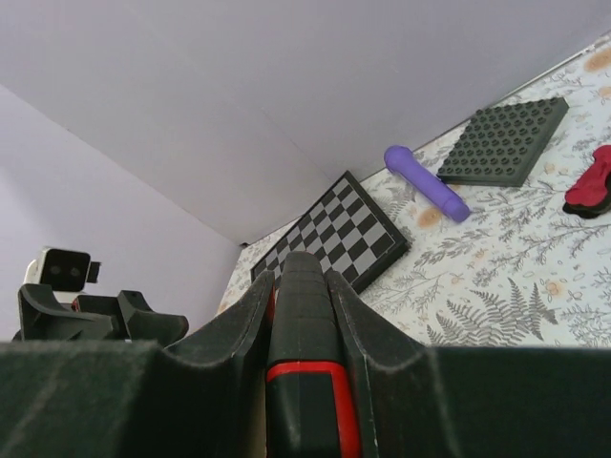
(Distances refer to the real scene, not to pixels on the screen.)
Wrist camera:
Based on this photo, what's the distance between the spot at (114, 304) and the spot at (6, 162)?
Answer:
The spot at (6, 162) lies at a distance from the spot at (114, 304) of about 630 mm.
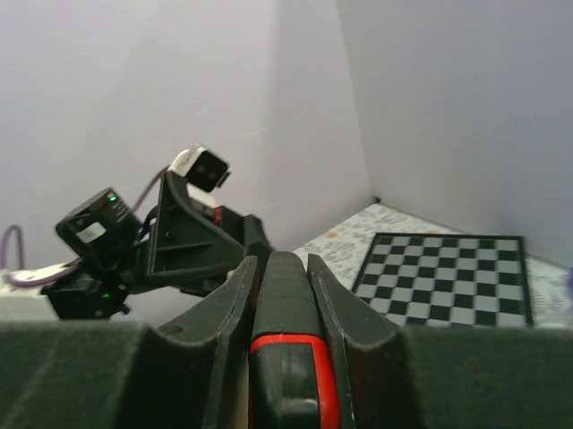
Based on this photo, what's the distance between the spot at (327, 46) and the spot at (551, 125)?
Answer:
The spot at (551, 125) lies at a distance from the spot at (327, 46) of about 528 mm.
